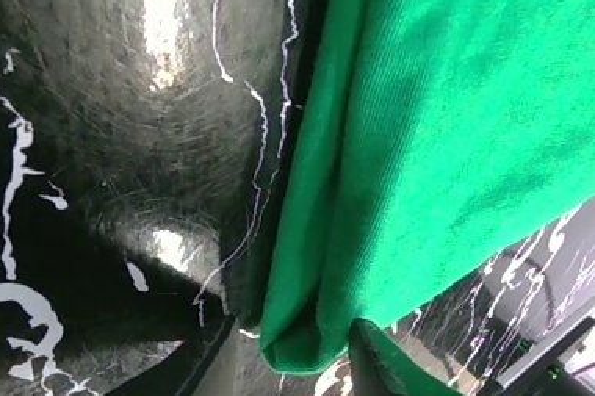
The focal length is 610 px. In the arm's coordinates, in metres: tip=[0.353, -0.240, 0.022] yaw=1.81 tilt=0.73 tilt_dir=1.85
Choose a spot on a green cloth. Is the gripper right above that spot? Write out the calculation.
Green cloth: pixel (522, 19)
Going straight down, the gripper lands at: (274, 318)
Gap right in the image ≈ 0.061 m
Gap up in the image ≈ 0.062 m
Image right, in the arm's axes = (cos(yaw), sin(yaw)) = (cos(1.81), sin(1.81)) = (-0.237, 0.972)
Image up, in the arm's axes = (-sin(yaw), cos(yaw)) = (-0.972, -0.237)
Move = gap right × image right + gap up × image up = 0.061 × (-0.237, 0.972) + 0.062 × (-0.972, -0.237) = (-0.075, 0.045) m
Target = tip + move = (0.353, -0.240) + (-0.075, 0.045) = (0.278, -0.195) m
Length of the move = √((-0.075)² + 0.045²) = 0.087 m
Lined up (within 0.02 m)? 0.087 ≥ 0.02, so no
